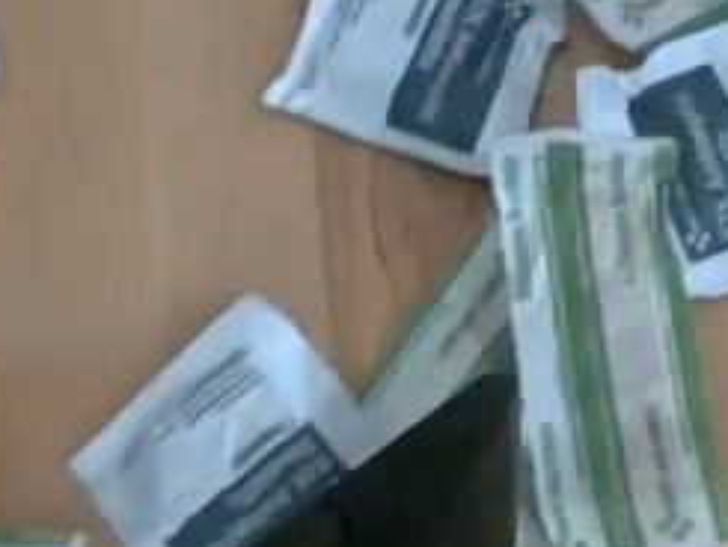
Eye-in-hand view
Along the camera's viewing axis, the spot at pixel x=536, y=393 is 18.1 cm out.
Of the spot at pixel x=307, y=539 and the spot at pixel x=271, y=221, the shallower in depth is the spot at pixel x=307, y=539.
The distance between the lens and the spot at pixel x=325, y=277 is 19.8 cm.
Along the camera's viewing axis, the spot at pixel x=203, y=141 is 21.0 cm out.
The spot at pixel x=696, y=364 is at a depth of 17.6 cm.
